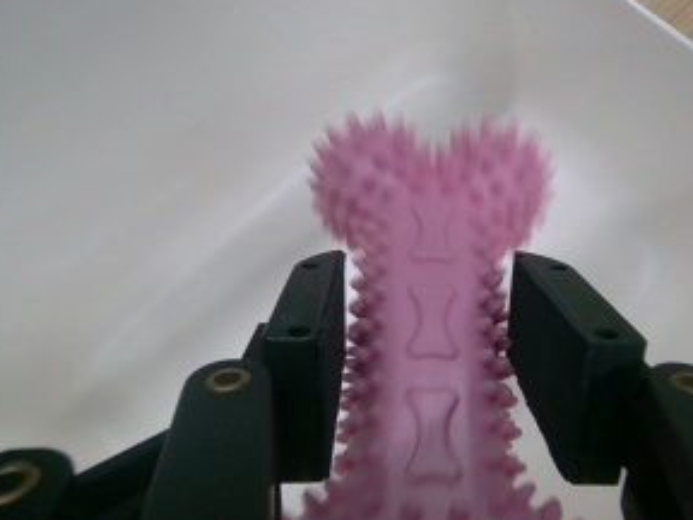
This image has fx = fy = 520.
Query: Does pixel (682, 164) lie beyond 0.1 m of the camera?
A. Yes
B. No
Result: A.
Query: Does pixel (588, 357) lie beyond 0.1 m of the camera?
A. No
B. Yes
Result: A.
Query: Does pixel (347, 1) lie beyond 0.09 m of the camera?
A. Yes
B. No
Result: A.
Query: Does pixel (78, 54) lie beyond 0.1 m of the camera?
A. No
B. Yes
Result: B.
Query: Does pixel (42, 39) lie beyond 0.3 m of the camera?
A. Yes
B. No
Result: B.
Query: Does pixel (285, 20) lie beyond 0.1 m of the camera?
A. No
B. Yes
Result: B.
